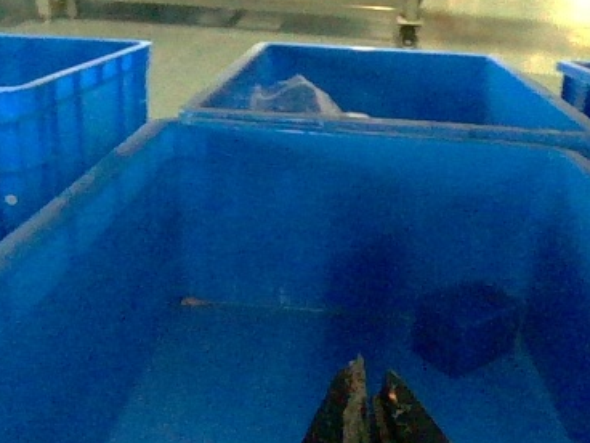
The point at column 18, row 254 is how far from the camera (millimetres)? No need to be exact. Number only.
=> 280
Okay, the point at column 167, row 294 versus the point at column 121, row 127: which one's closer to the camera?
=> point at column 167, row 294
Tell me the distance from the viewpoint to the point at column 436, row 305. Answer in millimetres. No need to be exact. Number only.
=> 476
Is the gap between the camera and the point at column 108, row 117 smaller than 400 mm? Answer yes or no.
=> no
